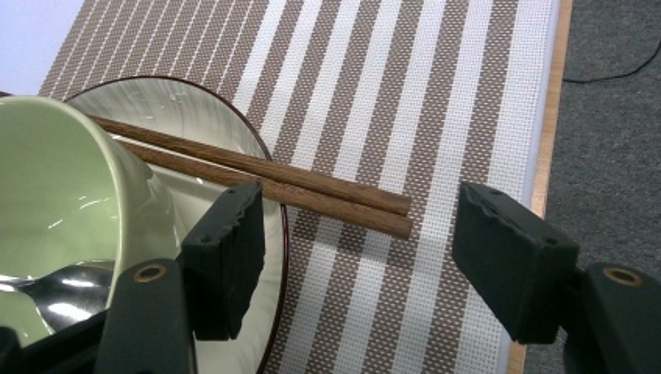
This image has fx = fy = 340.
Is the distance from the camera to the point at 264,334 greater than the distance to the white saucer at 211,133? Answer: No.
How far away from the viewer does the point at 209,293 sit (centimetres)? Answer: About 7 cm.
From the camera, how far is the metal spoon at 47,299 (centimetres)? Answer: About 13 cm.
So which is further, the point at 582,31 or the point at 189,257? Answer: The point at 582,31.
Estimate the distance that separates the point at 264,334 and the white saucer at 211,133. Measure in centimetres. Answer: About 10 cm.
